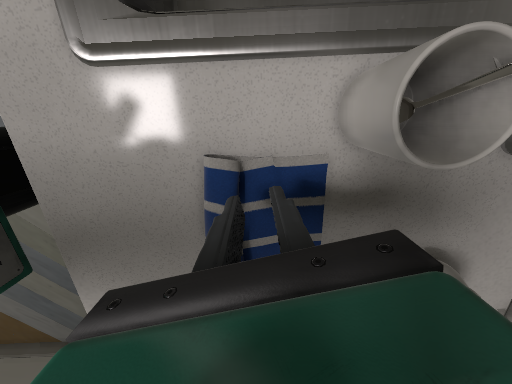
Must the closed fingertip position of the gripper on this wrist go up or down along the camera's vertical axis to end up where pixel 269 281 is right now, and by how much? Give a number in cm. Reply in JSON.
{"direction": "down", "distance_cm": 1.7}

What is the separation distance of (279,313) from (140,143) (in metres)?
0.23

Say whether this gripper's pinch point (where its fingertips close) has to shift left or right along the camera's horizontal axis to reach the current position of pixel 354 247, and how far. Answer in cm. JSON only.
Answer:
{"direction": "right", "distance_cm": 3.2}

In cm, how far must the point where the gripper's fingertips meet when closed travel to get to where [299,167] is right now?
7.4

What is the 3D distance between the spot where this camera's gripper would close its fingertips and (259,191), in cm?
5.2

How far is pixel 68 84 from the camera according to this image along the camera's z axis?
0.653 ft

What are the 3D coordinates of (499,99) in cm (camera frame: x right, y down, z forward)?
(15.6, -5.9, 13.1)

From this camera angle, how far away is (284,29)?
0.18 metres

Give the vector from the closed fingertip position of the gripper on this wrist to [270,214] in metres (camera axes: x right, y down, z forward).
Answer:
(0.017, 0.017, 0.060)

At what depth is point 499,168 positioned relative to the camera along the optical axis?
0.757 feet

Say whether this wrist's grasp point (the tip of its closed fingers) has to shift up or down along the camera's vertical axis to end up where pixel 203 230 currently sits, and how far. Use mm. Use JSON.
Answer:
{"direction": "down", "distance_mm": 38}

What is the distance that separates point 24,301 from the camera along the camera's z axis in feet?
4.84

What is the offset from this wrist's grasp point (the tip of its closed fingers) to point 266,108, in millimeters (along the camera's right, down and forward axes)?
(10, -95, 22)

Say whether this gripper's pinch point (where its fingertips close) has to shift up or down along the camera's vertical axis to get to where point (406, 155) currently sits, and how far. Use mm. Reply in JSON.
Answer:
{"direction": "up", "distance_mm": 33}

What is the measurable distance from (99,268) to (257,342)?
31.6 cm

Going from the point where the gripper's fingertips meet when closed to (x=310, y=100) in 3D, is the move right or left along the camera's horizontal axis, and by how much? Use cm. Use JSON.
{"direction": "right", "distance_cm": 5.4}

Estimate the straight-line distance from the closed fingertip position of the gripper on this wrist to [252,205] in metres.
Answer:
0.06

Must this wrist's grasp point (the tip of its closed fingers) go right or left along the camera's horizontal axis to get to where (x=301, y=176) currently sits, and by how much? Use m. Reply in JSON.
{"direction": "right", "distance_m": 0.051}

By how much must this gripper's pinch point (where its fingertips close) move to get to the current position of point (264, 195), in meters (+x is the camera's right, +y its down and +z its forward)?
(0.009, -0.006, 0.052)

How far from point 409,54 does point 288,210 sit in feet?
0.39
